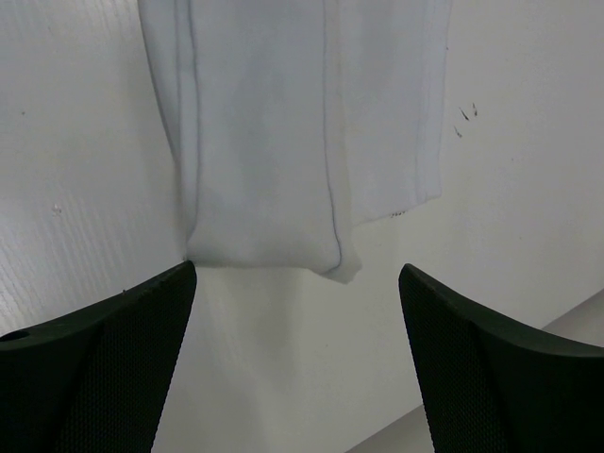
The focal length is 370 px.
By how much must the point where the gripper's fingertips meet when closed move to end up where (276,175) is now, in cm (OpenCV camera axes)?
(-1.5, -4.9, 7.8)

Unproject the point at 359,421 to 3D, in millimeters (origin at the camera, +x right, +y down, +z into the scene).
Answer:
(46, 188, 351)

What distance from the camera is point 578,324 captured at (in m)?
0.494

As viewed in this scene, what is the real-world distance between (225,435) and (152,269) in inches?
6.00

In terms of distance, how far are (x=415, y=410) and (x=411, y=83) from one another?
1.071ft

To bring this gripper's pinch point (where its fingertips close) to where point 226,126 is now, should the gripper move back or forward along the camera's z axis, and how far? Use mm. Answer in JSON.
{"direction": "forward", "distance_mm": 51}

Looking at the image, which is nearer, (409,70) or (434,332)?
(434,332)

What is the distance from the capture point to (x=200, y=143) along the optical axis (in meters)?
0.200

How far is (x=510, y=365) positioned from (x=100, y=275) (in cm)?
20.3

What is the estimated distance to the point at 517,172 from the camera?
1.120 ft

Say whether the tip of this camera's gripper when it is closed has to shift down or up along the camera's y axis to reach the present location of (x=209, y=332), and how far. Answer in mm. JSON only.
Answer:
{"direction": "down", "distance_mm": 53}

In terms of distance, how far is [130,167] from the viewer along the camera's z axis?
0.626 ft

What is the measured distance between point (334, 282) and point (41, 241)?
184 mm

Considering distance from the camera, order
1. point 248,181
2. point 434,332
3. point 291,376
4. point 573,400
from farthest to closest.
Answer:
point 291,376
point 248,181
point 434,332
point 573,400

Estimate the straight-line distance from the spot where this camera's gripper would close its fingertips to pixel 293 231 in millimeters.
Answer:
99

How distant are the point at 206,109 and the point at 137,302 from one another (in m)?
0.121

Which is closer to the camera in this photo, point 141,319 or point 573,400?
point 573,400

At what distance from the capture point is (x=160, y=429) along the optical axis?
25.1cm

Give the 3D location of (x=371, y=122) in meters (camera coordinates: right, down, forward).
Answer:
(0.041, -0.068, 0.247)

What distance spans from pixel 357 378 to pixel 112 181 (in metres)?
0.256

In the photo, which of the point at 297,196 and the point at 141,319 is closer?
the point at 141,319

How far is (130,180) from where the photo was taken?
0.633 ft

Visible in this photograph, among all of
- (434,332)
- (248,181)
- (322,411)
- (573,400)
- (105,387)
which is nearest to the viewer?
(573,400)

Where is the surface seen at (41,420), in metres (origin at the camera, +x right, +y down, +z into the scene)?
(-0.049, 0.036, 0.067)

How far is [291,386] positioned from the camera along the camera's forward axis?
0.294m

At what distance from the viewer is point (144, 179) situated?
19.6 cm

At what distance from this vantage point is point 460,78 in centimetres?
27.4
